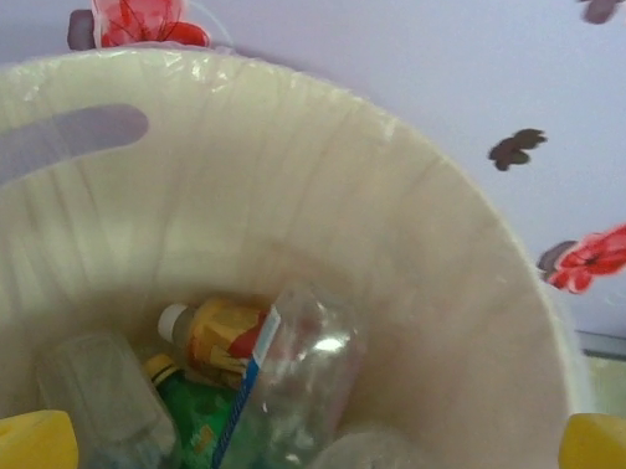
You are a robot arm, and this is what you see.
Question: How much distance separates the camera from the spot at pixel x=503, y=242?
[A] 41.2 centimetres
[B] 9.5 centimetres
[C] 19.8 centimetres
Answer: C

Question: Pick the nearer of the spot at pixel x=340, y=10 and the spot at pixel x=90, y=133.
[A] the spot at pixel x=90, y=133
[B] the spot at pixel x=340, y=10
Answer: A

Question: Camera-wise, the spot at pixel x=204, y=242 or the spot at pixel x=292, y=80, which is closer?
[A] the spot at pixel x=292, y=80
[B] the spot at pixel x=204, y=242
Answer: A

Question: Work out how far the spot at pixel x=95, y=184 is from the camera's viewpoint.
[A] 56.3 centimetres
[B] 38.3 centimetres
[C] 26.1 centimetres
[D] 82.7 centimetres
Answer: C

